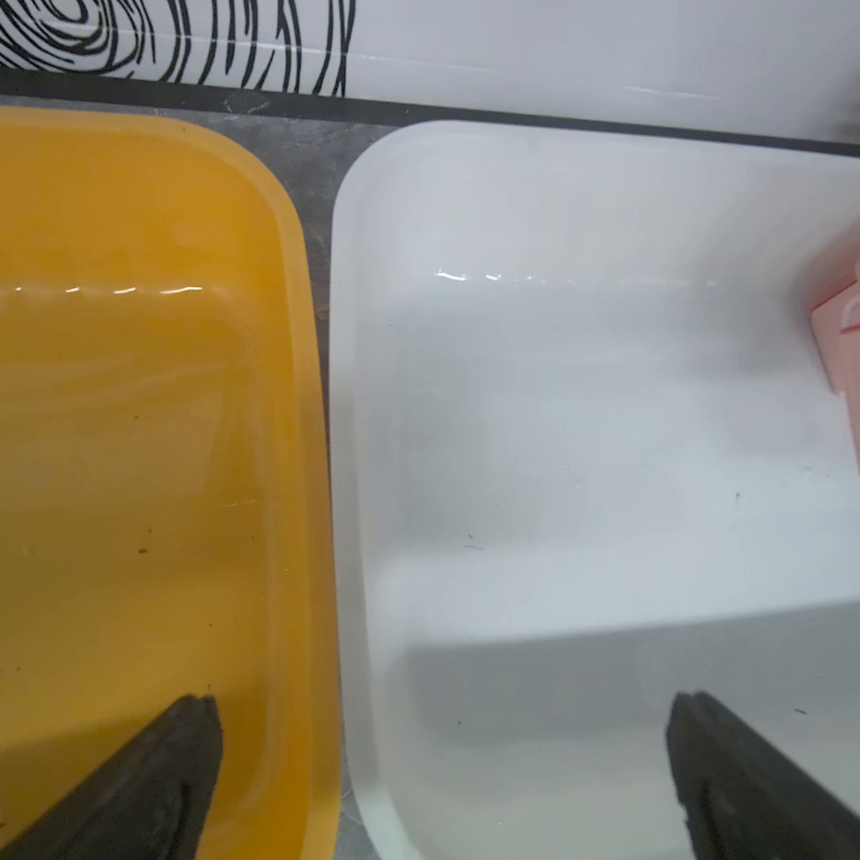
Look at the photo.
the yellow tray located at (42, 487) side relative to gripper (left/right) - Left
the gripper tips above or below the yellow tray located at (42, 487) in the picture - Below
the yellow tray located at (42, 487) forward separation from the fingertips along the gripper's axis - 98 millimeters
